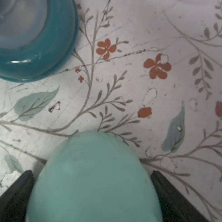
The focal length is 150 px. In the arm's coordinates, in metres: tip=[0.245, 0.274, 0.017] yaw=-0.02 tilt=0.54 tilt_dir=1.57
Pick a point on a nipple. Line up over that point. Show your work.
Nipple: at (18, 22)
Spot straight below the gripper: (93, 177)
Gap right in the image ~ -0.040 m
Gap up in the image ~ 0.083 m
Image right, in the arm's axes = (cos(yaw), sin(yaw)) = (cos(-0.02), sin(-0.02)) = (1.000, -0.020)
Image up, in the arm's axes = (-sin(yaw), cos(yaw)) = (0.020, 1.000)
Move = gap right * image right + gap up * image up = -0.040 * (1.000, -0.020) + 0.083 * (0.020, 1.000) = (-0.038, 0.084) m
Goal = tip + move = (0.245, 0.274) + (-0.038, 0.084) = (0.207, 0.358) m
Distance to move = sqrt((-0.038)**2 + 0.084**2) = 0.092 m
Lined up before moving (within 0.02 m)? 0.092 >= 0.02, so no
